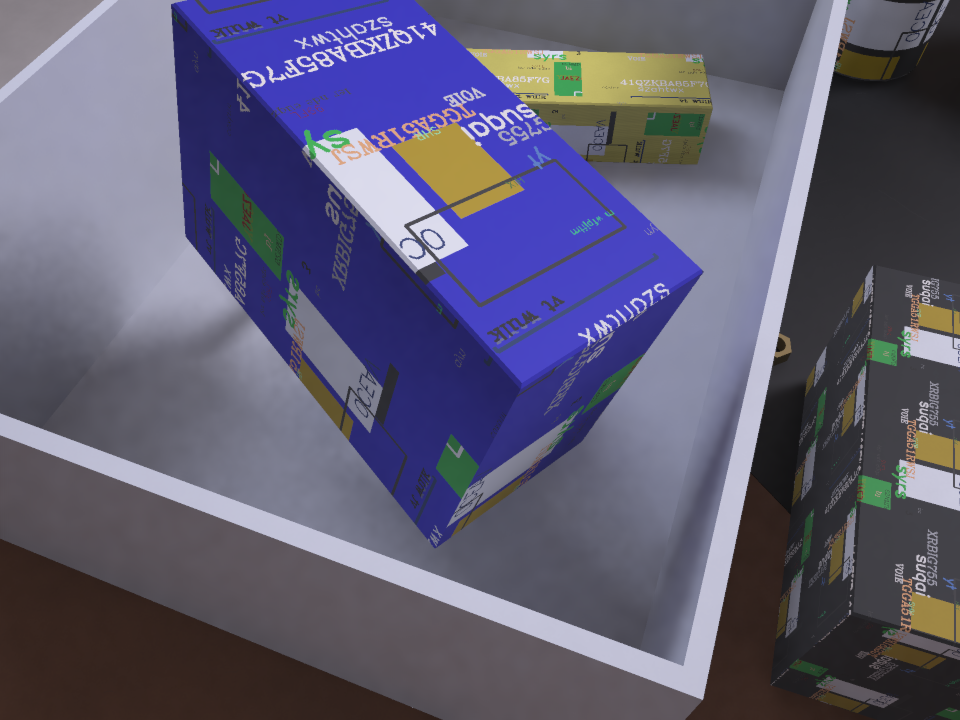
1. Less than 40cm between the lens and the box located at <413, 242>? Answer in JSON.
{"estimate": true}
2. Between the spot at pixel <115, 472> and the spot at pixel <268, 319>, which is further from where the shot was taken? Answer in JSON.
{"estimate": "spot at pixel <268, 319>"}
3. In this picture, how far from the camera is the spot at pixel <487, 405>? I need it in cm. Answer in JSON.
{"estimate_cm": 18.6}
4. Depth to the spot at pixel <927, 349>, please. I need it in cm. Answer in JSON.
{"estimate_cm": 26.5}
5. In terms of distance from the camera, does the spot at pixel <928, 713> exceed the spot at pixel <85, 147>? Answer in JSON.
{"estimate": false}
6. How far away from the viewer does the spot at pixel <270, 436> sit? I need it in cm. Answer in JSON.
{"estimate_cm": 32.9}
